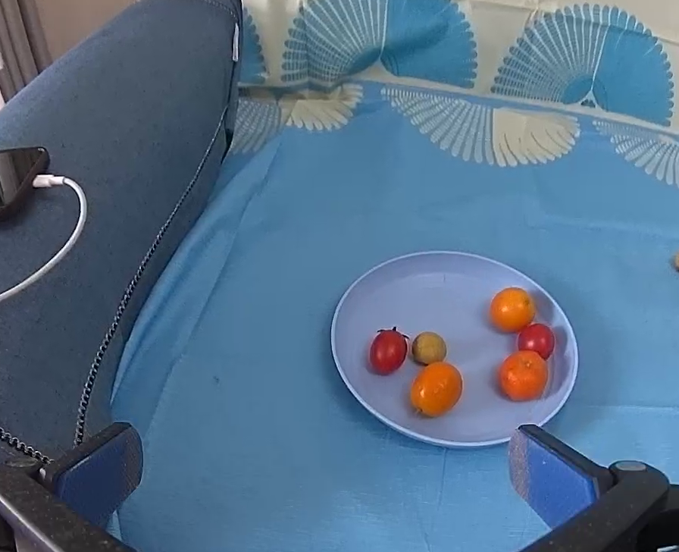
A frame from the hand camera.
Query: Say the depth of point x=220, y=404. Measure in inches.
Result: Roughly 16.2 inches.
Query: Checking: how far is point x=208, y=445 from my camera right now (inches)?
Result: Roughly 15.2 inches.
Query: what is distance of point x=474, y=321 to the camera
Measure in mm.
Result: Roughly 463 millimeters.
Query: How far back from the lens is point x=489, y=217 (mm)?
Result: Roughly 566 millimeters.
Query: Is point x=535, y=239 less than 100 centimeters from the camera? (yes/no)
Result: Yes.
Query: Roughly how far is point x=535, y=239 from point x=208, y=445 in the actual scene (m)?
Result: Roughly 0.367 meters.
